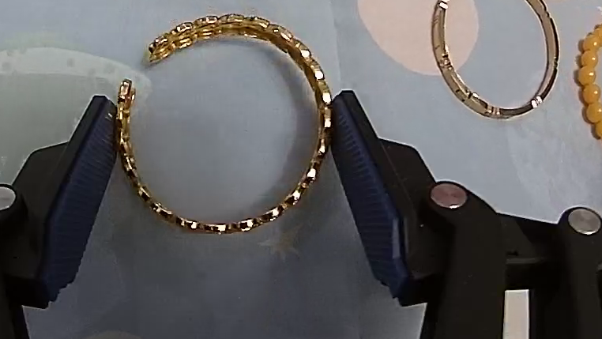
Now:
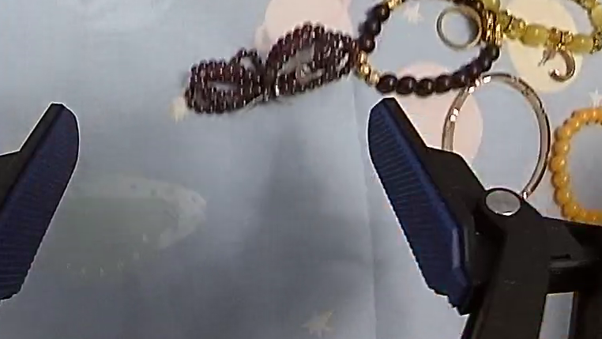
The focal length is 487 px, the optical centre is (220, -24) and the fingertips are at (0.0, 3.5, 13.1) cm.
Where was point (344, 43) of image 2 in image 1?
out of view
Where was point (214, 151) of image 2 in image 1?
[164, 24]
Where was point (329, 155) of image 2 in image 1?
[297, 35]
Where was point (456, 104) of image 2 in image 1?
out of view
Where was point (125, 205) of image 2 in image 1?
[58, 83]
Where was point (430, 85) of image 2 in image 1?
out of view
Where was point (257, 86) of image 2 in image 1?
out of view
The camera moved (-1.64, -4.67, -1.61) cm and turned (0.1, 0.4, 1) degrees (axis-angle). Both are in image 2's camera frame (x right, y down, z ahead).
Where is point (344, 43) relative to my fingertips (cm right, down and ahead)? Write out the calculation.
Same point in image 1: out of view, so can't triangulate
Estimated depth ≈ 16.2 cm
Right of the camera = (x − centre x) × depth ÷ focal length = (344 − 220) × 16.2 ÷ 487 = 4.1 cm
Down from the camera = (y − centre y) × depth ÷ focal length = (43 − (-24)) × 16.2 ÷ 487 = 2.2 cm
From the fingertips = (right, down, depth) − fingertips = (4.1, 2.2, 16.2) − (0.0, 3.5, 13.1) = (4.1, -1.3, 3.1) cm
Between the fingers? no
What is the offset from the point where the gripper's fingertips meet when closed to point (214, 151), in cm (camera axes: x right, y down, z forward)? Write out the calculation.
Same point in image 1: (164, 24)
Lens distortion: small
With the camera's turn undone = (164, 24) rotated by (-0.1, -0.4, -1) degrees = (161, 26)
Parallax in y = 26 − 151 = -125 px
Pixels from centre = 26 − (-24) = 50 px
Depth = (focal length × move down − pixels from centre × move ahead) ÷ parallax = (487 × (-4.67) − 50 × (-1.61)) ÷ (-125) = (-2274.29 − (-80.5)) ÷ (-125) = -2193.79 ÷ (-125) = 17.6 cm
Right of the camera ≈ -0.2 cm
Down from the camera ≈ 6.6 cm
From the fingertips = (right, down, depth) − fingertips = (-0.2, 6.6, 17.6) − (0.0, 3.5, 13.1) = (-0.2, 3.1, 4.5) cm
Between the fingers? no
